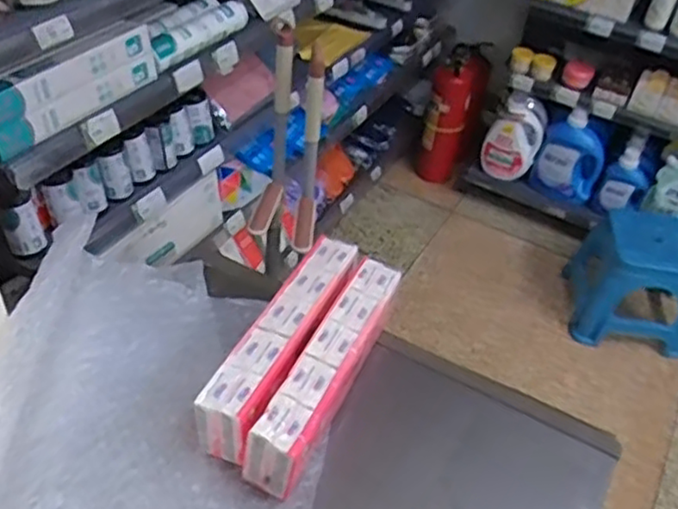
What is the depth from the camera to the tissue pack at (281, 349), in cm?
71.6
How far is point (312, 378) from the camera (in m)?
0.662
